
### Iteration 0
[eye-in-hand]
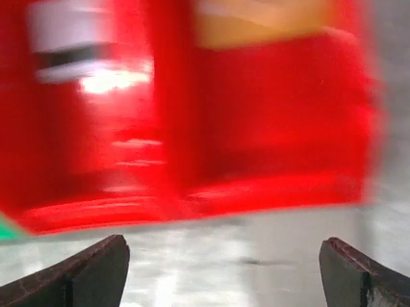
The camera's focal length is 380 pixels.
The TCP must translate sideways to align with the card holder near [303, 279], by 0.050 m to the right.

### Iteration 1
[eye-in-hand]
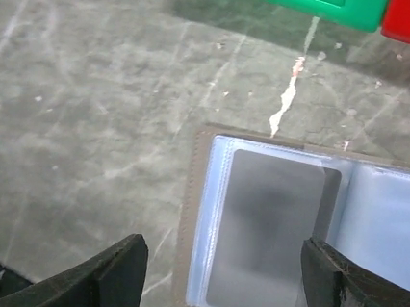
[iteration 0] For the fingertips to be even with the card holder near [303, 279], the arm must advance 0.047 m.
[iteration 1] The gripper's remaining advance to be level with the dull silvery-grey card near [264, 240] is 0.030 m.
